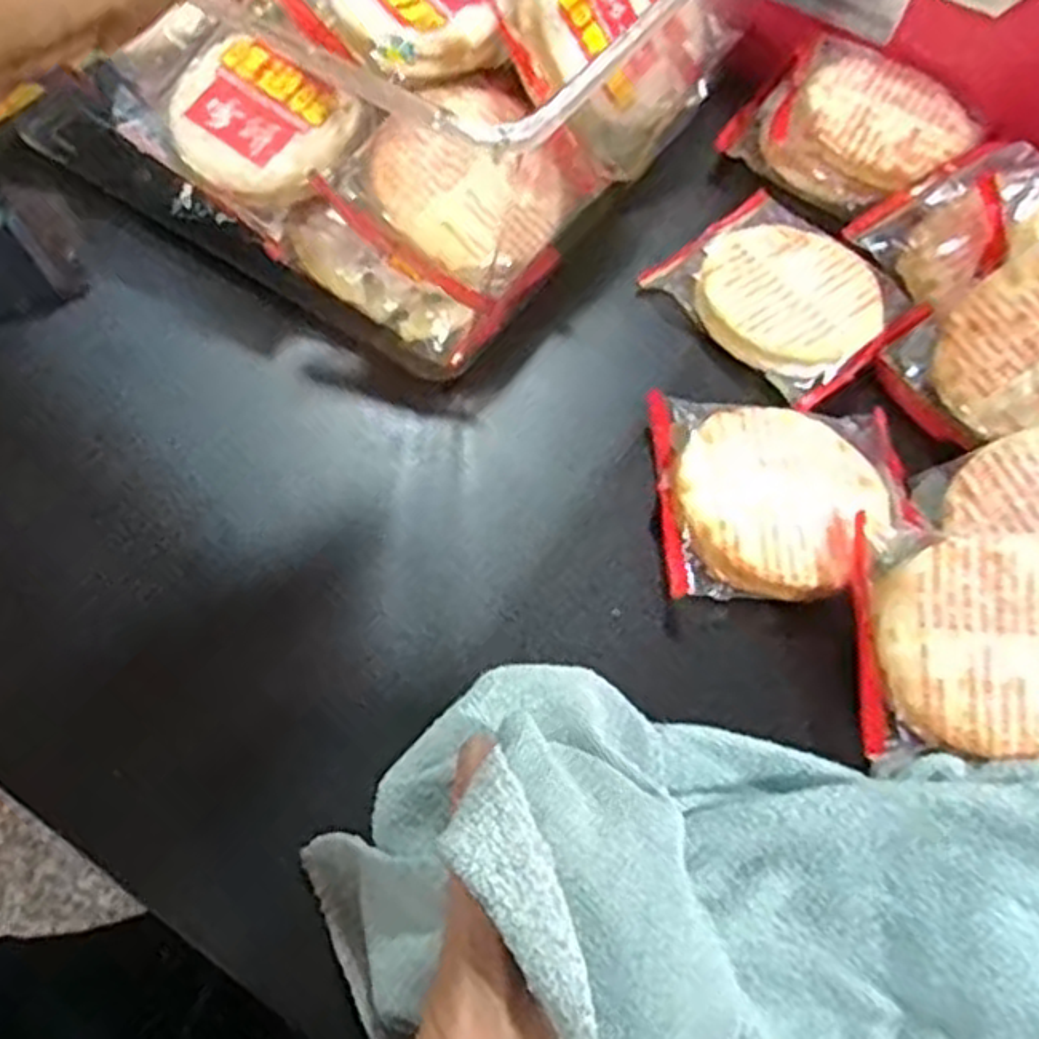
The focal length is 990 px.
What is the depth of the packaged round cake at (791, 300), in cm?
44.1
